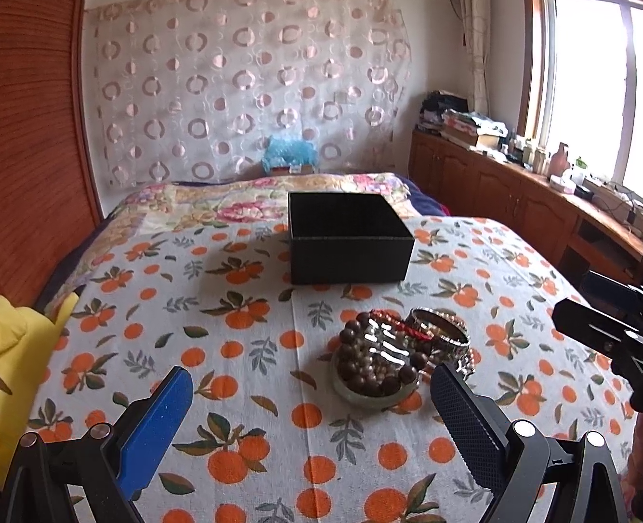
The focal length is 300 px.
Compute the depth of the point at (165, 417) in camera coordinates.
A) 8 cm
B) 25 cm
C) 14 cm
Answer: A) 8 cm
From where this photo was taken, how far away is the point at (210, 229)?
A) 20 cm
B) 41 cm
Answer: B) 41 cm
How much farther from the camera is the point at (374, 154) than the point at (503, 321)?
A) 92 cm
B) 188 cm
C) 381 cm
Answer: B) 188 cm
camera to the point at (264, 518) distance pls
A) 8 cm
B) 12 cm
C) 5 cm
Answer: B) 12 cm
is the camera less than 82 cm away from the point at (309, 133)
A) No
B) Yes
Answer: A) No
